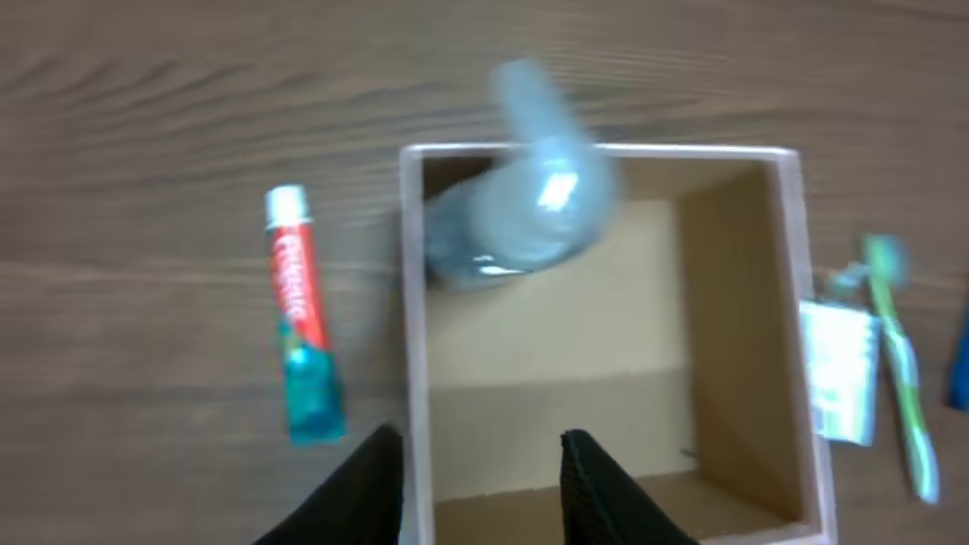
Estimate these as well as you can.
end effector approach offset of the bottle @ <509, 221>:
0.103 m
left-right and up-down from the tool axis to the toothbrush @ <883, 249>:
0.298 m right, then 0.072 m down
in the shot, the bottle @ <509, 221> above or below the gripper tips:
above
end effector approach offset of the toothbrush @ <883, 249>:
0.266 m
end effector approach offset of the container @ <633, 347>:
0.198 m
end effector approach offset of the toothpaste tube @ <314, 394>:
0.156 m
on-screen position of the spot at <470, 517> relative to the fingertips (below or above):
below
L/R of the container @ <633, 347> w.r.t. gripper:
right
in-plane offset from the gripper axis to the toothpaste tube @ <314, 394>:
0.101 m left, then 0.117 m down
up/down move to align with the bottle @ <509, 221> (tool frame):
0.009 m up
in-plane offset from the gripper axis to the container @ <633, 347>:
0.096 m right, then 0.113 m down
